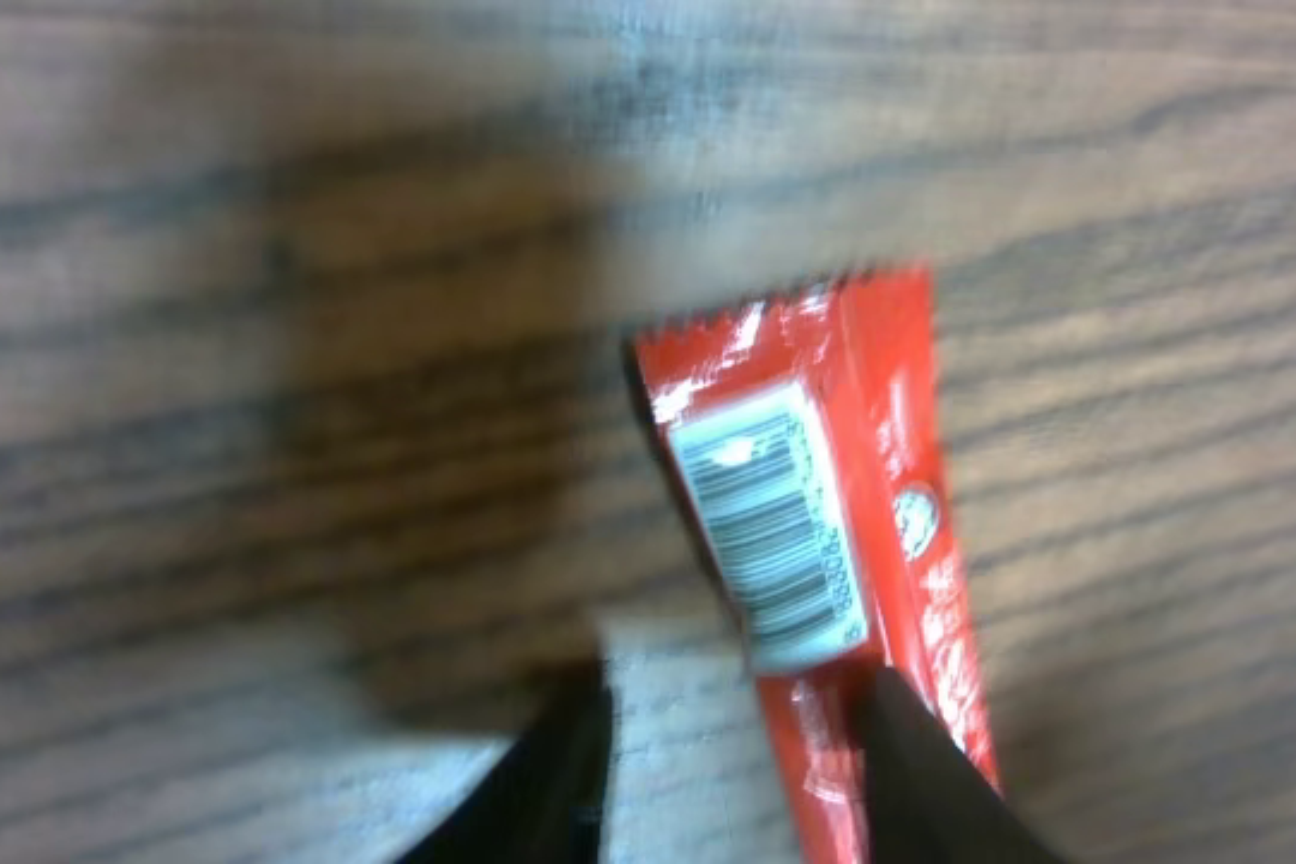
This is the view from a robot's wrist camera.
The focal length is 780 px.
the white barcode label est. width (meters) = 0.016
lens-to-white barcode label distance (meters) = 0.090
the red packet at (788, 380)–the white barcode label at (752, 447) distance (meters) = 0.009
